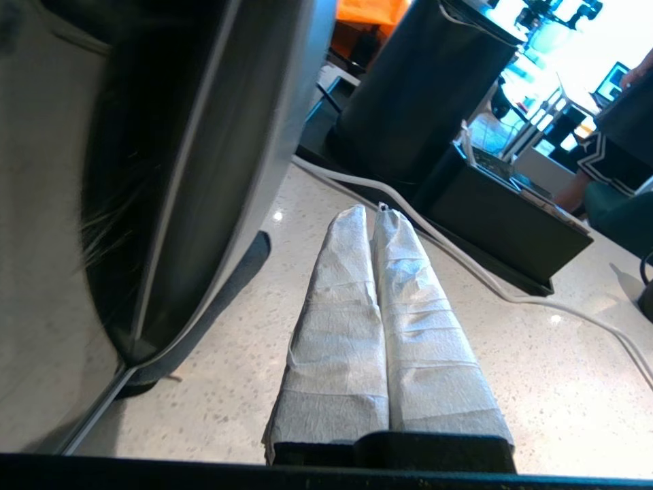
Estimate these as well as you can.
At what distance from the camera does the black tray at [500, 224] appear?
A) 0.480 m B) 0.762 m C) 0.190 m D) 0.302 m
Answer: A)
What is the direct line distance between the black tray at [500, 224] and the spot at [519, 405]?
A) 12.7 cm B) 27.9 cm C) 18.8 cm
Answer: C)
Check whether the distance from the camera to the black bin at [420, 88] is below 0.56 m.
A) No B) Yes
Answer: B)
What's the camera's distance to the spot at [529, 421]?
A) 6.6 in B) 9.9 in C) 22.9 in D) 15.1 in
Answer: D)
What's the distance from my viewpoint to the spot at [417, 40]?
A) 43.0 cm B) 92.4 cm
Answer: A)
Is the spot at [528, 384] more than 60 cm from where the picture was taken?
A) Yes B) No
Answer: B)
